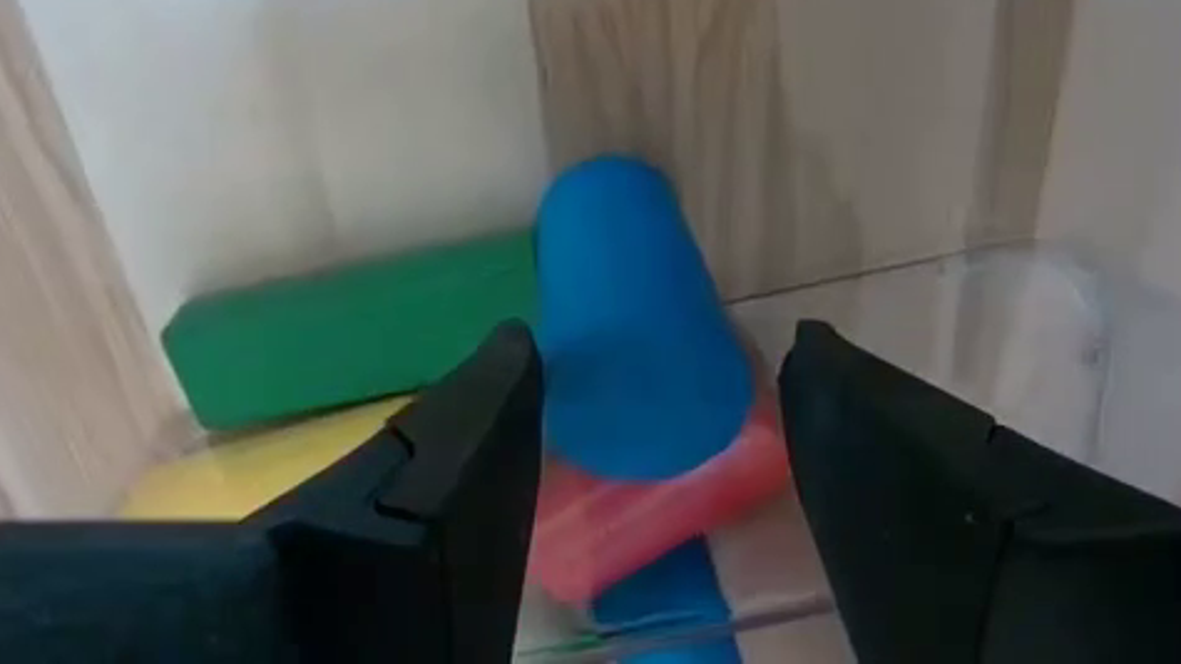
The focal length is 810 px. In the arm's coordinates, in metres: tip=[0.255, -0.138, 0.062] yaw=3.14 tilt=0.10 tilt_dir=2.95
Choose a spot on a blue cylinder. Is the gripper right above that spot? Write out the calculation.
Blue cylinder: pixel (645, 361)
Going straight down, the gripper lands at: (658, 364)
Gap right in the picture ≈ -0.002 m
Gap up in the picture ≈ 0.000 m
Picture right, in the arm's axes = (cos(yaw), sin(yaw)) = (cos(3.14), sin(3.14)) = (-1.000, 0.002)
Picture up, in the arm's axes = (-sin(yaw), cos(yaw)) = (-0.002, -1.000)
Move = gap right × picture right + gap up × picture up = -0.002 × (-1.000, 0.002) + 0.000 × (-0.002, -1.000) = (0.002, 0.000) m
Target = tip + move = (0.255, -0.138) + (0.002, 0.000) = (0.257, -0.138) m
Distance to move = √(0.002² + 0.000²) = 0.002 m
Lined up (within 0.02 m)? 0.002 < 0.02, so yes
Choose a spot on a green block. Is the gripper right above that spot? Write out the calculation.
Green block: pixel (346, 336)
Going straight down, the gripper lands at: (658, 364)
Gap right in the picture ≈ -0.052 m
Gap up in the picture ≈ -0.018 m, ignoring height (the point only appears above the landing spot because of the viewpoint)
Picture right, in the arm's axes = (cos(yaw), sin(yaw)) = (cos(3.14), sin(3.14)) = (-1.000, 0.002)
Picture up, in the arm's axes = (-sin(yaw), cos(yaw)) = (-0.002, -1.000)
Move = gap right × picture right + gap up × picture up = -0.052 × (-1.000, 0.002) + (-0.018) × (-0.002, -1.000) = (0.052, 0.018) m
Target = tip + move = (0.255, -0.138) + (0.052, 0.018) = (0.307, -0.120) m
Distance to move = √(0.052² + 0.018²) = 0.055 m
Lined up (within 0.02 m)? 0.055 ≥ 0.02, so no
